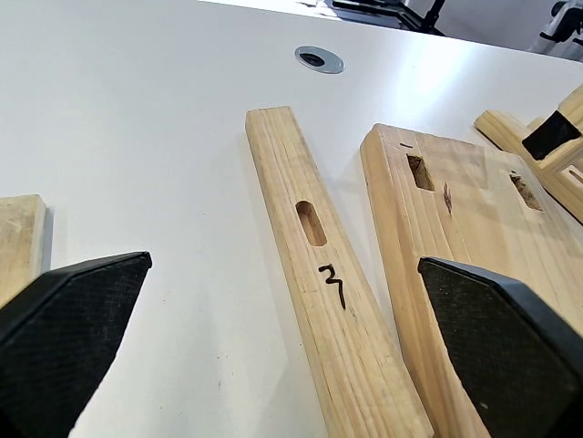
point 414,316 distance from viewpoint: 14 centimetres.
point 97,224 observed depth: 15 centimetres.
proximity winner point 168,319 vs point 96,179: Point 168,319.
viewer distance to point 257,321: 14 centimetres.
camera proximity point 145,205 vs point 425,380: Point 425,380.
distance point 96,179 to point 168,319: 10 centimetres.
